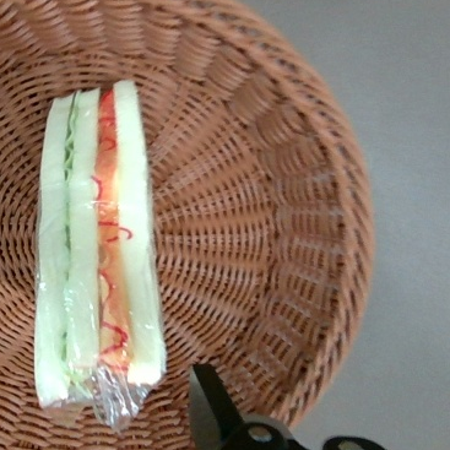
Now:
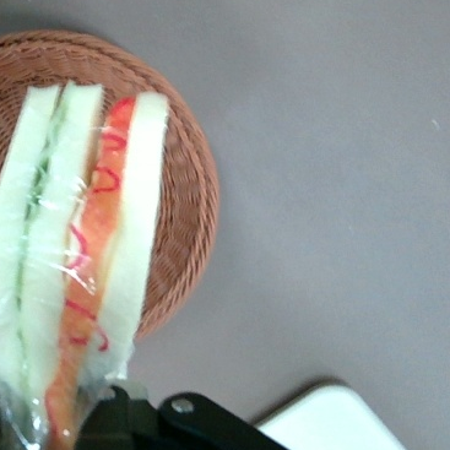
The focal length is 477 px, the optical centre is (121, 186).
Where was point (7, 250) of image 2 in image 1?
moved
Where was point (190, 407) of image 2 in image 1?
on the gripper
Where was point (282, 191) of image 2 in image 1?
[435, 152]
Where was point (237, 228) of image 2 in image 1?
[376, 225]
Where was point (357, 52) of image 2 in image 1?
out of view
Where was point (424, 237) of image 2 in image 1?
out of view
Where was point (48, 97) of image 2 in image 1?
moved
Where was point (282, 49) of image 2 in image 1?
out of view
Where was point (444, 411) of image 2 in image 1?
out of view
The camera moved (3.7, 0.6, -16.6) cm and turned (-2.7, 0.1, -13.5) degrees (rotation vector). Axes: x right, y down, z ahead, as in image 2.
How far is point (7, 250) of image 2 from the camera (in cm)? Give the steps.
Match in image 1: it moved, so can't triangulate
Depth ≈ 14.8 cm
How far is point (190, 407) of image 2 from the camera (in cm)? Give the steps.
Match in image 1: it moves with the camera, so can't triangulate
Depth ≈ 11.2 cm
